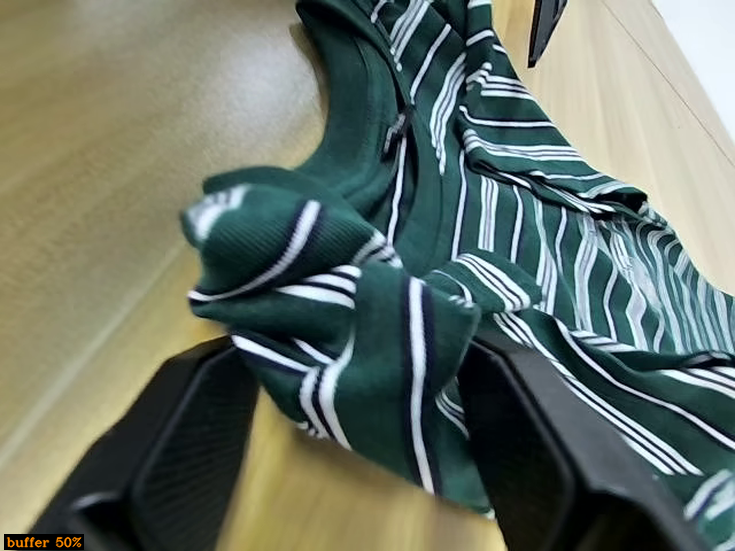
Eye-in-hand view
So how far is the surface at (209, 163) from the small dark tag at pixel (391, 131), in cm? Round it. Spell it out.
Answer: Eight centimetres.
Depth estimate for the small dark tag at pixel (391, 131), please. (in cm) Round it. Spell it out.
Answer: Sixteen centimetres.
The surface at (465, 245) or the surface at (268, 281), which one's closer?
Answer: The surface at (268, 281).
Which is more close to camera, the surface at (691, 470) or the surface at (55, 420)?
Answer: The surface at (55, 420).
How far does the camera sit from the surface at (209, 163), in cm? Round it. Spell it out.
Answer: Twelve centimetres.
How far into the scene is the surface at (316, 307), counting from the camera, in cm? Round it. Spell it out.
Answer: Eight centimetres.
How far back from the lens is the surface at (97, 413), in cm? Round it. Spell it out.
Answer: Eight centimetres.
